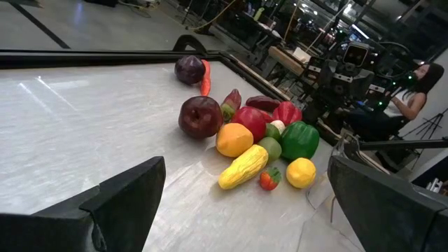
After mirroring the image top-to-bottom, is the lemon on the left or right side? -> right
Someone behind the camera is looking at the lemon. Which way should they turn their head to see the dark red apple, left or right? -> left
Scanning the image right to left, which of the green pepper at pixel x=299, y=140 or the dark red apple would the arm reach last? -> the dark red apple
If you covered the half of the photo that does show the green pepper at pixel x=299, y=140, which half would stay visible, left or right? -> left
